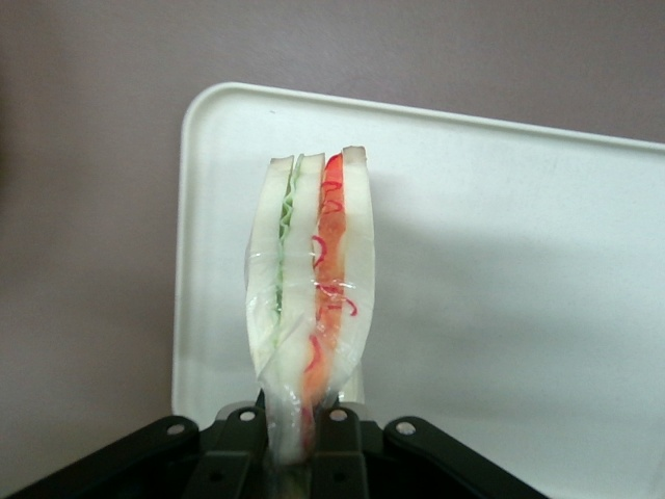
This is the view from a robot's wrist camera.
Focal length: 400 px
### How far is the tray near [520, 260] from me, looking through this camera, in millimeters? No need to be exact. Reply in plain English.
It's 263 mm away.

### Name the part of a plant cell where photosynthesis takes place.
The chloroplast

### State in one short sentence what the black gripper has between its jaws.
A wrapped sandwich is between the jaws of the black gripper.

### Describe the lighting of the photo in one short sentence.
The lighting is rather dim, with soft shadows and darker areas toward the left edge.

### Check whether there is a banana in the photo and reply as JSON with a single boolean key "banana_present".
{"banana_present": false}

